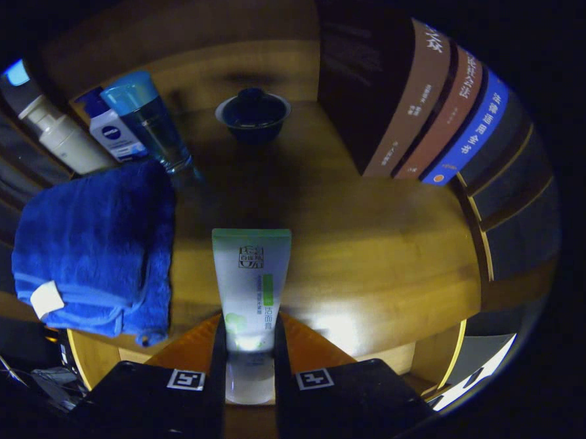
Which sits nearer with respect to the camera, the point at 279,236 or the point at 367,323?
the point at 279,236

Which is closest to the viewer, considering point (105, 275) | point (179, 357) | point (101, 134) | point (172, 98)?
point (179, 357)

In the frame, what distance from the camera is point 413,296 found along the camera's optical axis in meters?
0.18

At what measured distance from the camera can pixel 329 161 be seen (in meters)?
0.24

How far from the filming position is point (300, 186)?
222 mm

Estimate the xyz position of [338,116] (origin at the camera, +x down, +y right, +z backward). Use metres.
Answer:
(-0.149, 0.064, -0.242)

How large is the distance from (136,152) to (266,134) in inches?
6.31

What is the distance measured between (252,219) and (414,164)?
189 millimetres

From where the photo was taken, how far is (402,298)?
179 mm

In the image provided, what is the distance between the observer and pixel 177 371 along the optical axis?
0.174 ft

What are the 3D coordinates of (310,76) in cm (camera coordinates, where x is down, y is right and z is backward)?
(-23.5, 3.8, -24.4)

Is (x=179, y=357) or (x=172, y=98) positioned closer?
(x=179, y=357)

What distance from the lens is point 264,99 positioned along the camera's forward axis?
8.00 inches

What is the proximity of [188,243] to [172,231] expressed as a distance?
0.83 inches

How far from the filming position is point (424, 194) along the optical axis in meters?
0.23

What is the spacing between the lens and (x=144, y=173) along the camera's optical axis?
154mm

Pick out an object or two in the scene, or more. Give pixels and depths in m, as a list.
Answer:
- countertop (386, 262): 0.194 m
- tube (251, 282): 0.108 m
- blue towel (96, 242): 0.112 m
- lidded bowl (252, 115): 0.201 m
- tumbler (151, 128): 0.147 m

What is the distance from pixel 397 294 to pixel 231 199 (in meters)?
0.20
